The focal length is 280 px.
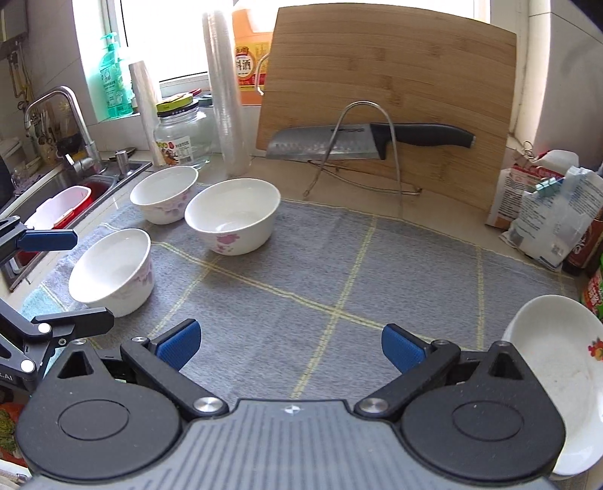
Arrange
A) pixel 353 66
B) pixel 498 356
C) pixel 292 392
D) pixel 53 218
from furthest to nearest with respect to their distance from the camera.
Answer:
pixel 53 218, pixel 353 66, pixel 292 392, pixel 498 356

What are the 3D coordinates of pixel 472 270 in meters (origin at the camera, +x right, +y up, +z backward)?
(0.216, -0.014, -0.286)

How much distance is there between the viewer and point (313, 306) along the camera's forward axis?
27.1 cm

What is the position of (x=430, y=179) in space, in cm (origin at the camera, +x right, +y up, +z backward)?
(17.4, 9.9, -31.1)

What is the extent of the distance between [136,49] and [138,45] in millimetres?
13

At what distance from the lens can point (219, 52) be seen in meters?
0.332

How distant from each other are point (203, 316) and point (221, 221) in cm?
13.8

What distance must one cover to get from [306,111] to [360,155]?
0.103 m

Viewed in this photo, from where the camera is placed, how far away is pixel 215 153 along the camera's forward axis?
559 millimetres

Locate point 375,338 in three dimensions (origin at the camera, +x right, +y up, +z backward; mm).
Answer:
(76, -73, -240)

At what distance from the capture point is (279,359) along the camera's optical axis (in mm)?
233

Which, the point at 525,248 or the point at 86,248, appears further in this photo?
the point at 86,248

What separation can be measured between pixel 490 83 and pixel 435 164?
13.7 centimetres

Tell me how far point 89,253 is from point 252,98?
37.7 centimetres

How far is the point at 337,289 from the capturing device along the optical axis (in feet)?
0.932

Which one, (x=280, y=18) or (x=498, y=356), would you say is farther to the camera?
(x=280, y=18)

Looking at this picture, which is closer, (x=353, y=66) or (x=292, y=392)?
(x=292, y=392)

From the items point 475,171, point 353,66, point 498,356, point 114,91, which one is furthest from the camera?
point 114,91

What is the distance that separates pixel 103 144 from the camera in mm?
730

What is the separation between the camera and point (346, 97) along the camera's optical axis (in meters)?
0.327

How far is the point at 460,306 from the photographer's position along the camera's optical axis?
0.253 m

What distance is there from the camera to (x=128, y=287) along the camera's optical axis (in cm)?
23.9

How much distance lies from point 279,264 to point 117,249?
20.2 cm
